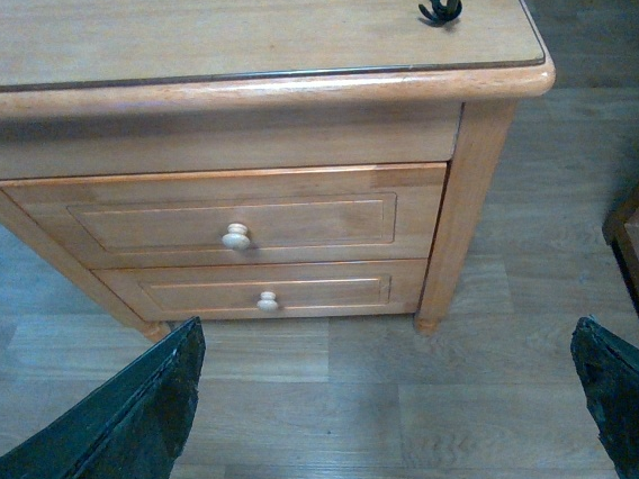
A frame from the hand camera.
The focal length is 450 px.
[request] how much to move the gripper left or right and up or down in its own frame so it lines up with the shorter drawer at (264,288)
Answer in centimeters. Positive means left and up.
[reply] [10.1, -25.8]
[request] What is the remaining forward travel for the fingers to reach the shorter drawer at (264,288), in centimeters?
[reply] 34.7
